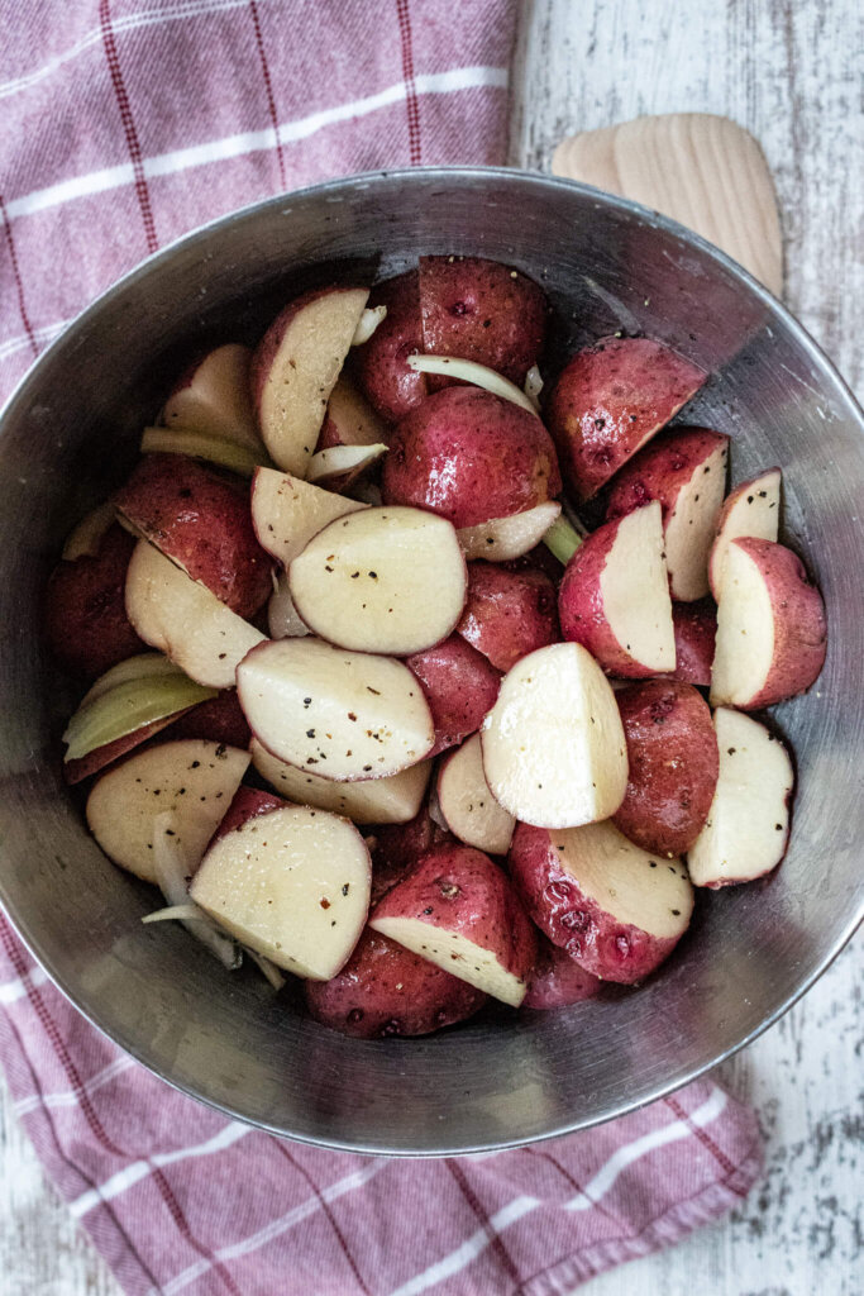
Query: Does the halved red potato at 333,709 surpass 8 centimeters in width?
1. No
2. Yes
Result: 1
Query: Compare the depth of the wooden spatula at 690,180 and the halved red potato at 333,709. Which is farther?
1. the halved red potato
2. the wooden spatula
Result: 2
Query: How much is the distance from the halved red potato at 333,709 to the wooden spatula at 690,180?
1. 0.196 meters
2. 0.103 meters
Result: 1
